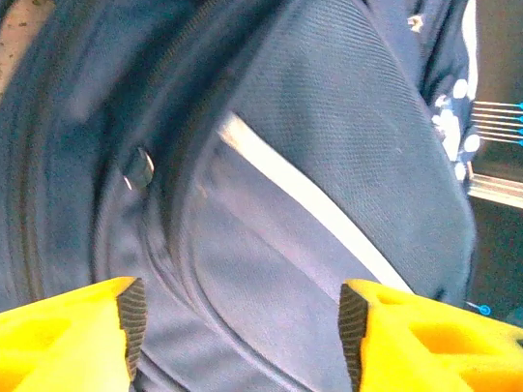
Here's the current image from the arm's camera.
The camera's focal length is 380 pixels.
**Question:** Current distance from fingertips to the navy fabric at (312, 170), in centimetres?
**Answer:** 8.8 centimetres.

